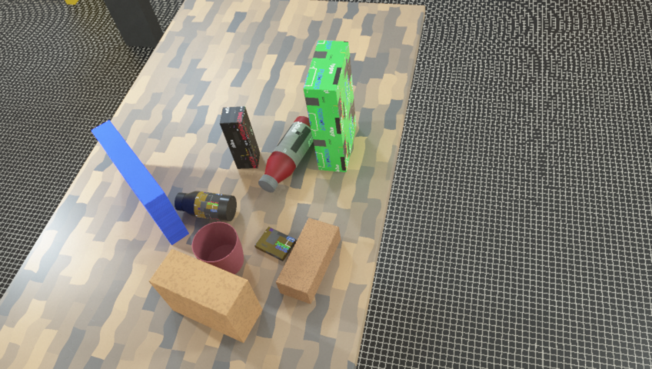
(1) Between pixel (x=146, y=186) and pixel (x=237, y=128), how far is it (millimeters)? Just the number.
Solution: 165
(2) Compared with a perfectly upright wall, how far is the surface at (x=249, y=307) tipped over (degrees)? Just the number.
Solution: 0
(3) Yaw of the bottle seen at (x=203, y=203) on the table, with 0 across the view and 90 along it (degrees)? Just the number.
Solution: 13
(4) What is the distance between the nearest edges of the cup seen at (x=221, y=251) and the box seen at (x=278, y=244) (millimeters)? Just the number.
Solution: 19
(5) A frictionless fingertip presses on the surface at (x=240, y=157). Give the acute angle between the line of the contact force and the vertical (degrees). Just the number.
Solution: 90
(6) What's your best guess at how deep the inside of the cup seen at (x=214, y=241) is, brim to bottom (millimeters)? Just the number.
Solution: 58
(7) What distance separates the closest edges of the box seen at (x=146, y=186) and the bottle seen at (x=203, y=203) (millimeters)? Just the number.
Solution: 5
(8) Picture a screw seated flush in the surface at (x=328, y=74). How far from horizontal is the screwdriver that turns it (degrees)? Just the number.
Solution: 90
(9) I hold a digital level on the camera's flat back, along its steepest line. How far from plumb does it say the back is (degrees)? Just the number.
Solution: 53
